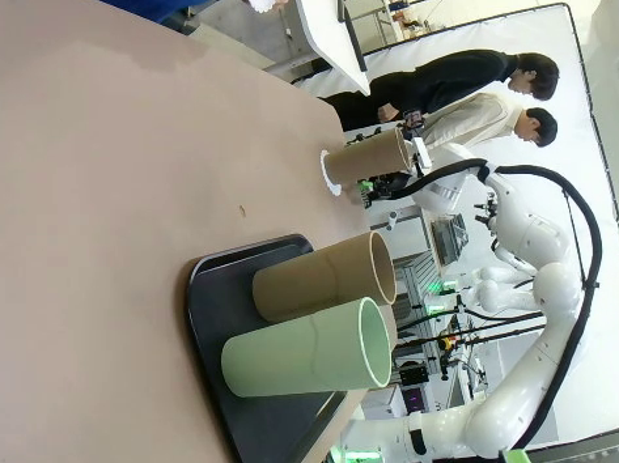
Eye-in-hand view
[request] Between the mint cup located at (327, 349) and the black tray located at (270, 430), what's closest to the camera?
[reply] The mint cup, by the look of it.
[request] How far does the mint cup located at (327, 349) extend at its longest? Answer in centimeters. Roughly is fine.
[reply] Maybe 17 centimeters.
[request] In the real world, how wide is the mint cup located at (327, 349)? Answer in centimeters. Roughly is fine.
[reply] It's about 7 centimeters across.
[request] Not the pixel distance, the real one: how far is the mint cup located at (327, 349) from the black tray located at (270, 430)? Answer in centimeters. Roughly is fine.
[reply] Looks like 18 centimeters.
